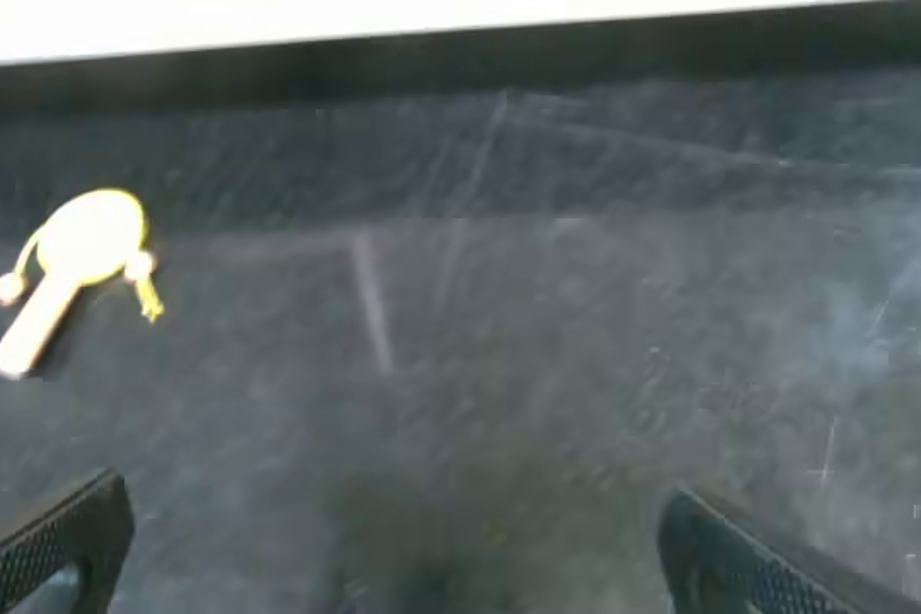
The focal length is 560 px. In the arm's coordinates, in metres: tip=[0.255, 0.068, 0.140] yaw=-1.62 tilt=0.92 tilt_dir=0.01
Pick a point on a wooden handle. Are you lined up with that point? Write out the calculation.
Wooden handle: at (24, 340)
Going straight down, the gripper lands at: (420, 527)
Gap right in the image ≈ -0.179 m
Gap up in the image ≈ 0.073 m
Image right, in the arm's axes = (cos(yaw), sin(yaw)) = (cos(-1.62), sin(-1.62)) = (-0.049, -0.999)
Image up, in the arm's axes = (-sin(yaw), cos(yaw)) = (0.999, -0.049)
Move = gap right × image right + gap up × image up = -0.179 × (-0.049, -0.999) + 0.073 × (0.999, -0.049) = (0.082, 0.175) m
Goal = tip + move = (0.255, 0.068) + (0.082, 0.175) = (0.337, 0.243) m
Length of the move = √(0.082² + 0.175²) = 0.193 m
Lined up (within 0.02 m)? 0.193 ≥ 0.02, so no
